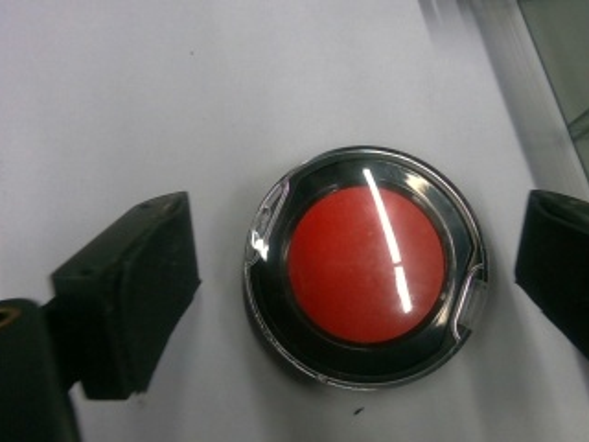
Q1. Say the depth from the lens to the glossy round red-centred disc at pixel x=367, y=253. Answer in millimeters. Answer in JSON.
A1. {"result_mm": 101}

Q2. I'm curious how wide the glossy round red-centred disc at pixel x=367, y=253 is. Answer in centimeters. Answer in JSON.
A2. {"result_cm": 4.0}

